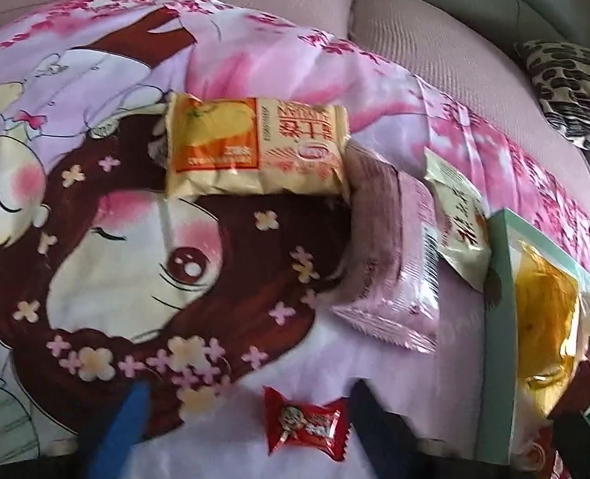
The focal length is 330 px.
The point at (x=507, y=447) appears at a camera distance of 11.9 centimeters.
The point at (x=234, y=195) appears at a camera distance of 16.9 centimeters.
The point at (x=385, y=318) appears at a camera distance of 14.1 centimeters.
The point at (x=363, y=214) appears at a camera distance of 16.1 centimeters.
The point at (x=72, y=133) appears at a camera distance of 15.2 centimeters.
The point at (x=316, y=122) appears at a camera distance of 16.7 centimeters.
